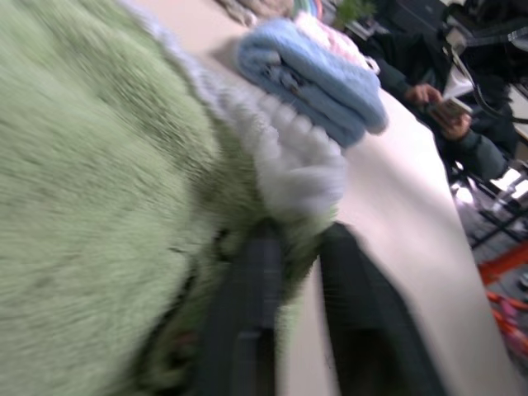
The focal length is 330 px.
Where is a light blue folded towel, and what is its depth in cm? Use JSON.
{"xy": [313, 67], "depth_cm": 28.3}
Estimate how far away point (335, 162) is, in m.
0.099
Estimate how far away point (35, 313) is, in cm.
6.6
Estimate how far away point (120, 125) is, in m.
0.094
